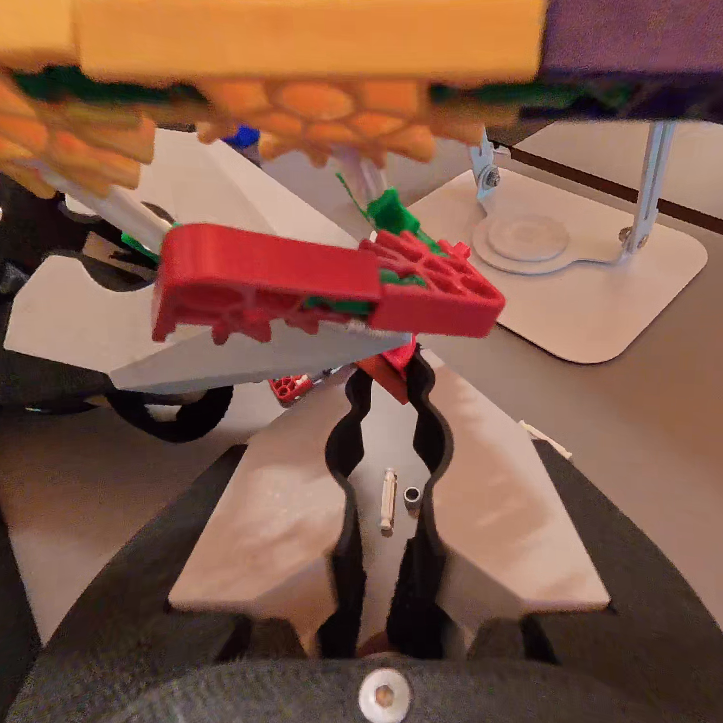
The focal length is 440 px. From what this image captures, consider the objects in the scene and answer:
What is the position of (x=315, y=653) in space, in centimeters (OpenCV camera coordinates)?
(-2.0, 13.0, 18.3)

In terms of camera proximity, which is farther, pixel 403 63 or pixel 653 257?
pixel 653 257

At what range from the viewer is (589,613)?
0.057m

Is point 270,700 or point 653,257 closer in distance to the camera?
point 270,700

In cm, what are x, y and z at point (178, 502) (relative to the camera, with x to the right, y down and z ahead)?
(-3.3, 2.6, 7.9)

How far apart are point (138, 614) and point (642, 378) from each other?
0.282 metres

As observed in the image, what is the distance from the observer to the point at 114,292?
3.97 inches

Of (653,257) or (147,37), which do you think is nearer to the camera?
(147,37)

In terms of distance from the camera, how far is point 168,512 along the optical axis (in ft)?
0.253

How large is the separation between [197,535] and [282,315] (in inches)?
1.53

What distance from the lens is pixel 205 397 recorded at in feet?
0.467

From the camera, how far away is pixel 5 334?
0.381 ft

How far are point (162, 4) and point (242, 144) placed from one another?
538mm

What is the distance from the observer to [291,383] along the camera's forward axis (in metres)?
0.285

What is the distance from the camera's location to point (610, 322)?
0.930 ft

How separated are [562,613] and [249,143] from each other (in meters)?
0.567

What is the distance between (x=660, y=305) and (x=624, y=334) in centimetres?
4.0

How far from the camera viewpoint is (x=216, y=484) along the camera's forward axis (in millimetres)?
83

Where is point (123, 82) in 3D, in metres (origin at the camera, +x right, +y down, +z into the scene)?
(-0.023, -0.027, 0.048)

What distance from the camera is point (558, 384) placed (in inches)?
10.28

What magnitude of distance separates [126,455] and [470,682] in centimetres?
27.9
